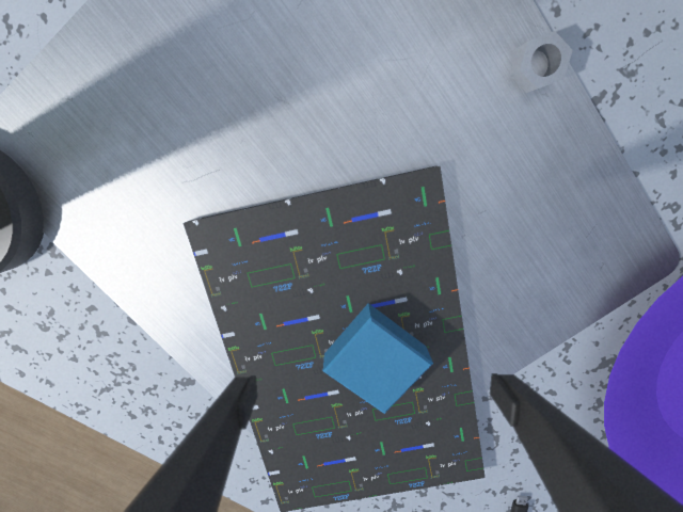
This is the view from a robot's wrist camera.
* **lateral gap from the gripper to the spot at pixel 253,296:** 3 inches to the left
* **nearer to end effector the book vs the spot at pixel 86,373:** The book
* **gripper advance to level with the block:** 4 inches
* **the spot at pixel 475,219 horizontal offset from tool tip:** 3 inches to the right
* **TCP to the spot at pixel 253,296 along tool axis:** 5 inches
